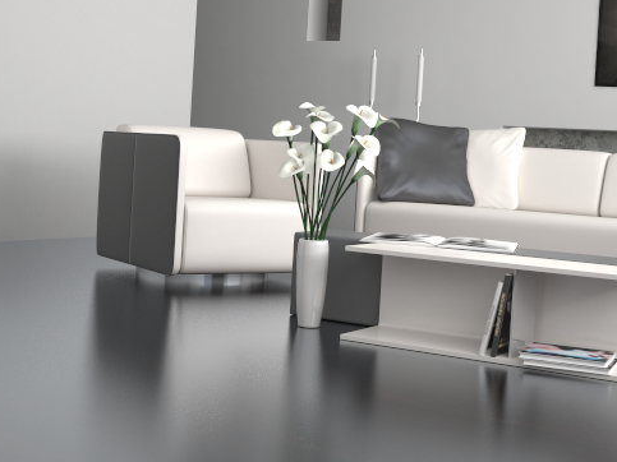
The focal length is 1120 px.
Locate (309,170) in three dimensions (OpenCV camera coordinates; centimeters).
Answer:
(0, -21, 383)

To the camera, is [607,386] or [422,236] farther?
[422,236]

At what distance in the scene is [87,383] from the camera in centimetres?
293

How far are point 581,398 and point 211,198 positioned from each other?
7.84 ft

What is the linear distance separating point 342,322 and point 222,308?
49cm

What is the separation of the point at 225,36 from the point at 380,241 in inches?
224

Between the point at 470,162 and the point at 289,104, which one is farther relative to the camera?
the point at 289,104

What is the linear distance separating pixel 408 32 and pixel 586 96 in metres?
1.49

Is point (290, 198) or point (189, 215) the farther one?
point (290, 198)

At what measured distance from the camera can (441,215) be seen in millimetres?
5585

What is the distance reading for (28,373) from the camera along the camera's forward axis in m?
3.01

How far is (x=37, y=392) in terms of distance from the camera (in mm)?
2800

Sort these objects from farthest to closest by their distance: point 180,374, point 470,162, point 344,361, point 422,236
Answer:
point 470,162, point 422,236, point 344,361, point 180,374

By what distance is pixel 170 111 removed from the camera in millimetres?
7591

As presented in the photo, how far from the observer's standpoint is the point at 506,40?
797cm

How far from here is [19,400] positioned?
2713mm

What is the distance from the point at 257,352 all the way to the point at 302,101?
5639 mm

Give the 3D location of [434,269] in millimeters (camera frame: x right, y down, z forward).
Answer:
(441, 134, 3924)

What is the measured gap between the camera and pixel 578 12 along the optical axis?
768 cm

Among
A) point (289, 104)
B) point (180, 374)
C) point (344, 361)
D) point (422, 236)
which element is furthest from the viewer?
point (289, 104)

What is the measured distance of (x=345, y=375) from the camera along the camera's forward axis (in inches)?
126

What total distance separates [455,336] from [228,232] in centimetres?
143

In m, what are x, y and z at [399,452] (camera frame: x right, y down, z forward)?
(0.19, 0.47, 2.43)
